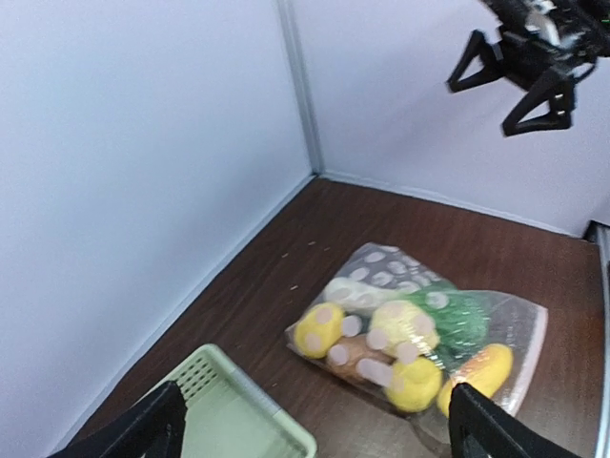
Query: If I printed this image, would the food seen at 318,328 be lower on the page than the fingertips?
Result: No.
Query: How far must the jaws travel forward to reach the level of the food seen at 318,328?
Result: Estimated 26 centimeters.
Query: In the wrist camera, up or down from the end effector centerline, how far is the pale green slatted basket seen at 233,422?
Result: Target offset 30 centimeters down.
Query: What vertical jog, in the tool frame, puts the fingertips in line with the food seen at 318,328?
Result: Go 18 centimeters down.
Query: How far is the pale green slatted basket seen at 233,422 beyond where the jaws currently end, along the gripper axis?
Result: I'd say 18 centimeters.
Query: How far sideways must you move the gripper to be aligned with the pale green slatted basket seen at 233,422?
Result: Around 11 centimeters left.
